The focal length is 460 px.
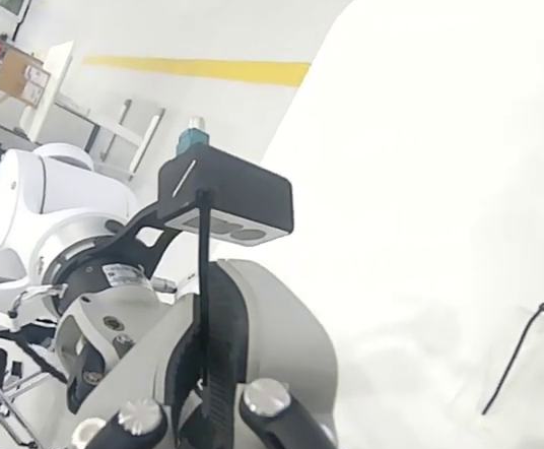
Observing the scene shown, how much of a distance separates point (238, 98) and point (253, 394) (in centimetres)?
224.7

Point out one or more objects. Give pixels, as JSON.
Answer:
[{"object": "thin black plastic zip tie", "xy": [207, 267]}]

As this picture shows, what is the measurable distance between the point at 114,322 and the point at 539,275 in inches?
12.38

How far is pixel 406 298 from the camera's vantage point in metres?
0.437

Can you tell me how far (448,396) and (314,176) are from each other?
1.018 ft

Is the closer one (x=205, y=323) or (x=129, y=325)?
(x=205, y=323)

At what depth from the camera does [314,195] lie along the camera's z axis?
1.907 feet

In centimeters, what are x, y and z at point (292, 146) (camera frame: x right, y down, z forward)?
(2.1, -10.0, 65.1)

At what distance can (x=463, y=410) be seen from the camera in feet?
1.184

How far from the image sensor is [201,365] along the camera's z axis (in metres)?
0.116

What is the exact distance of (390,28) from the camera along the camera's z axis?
1.995 ft

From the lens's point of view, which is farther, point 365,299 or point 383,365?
point 365,299

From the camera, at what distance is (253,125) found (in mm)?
2062

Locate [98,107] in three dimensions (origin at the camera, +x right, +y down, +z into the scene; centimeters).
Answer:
(-147.9, -96.3, 379.0)

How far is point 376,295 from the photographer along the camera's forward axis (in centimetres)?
46.1

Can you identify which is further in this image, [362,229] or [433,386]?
[362,229]

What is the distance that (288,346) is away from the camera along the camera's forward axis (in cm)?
10.0

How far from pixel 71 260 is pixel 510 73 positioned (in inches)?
16.33
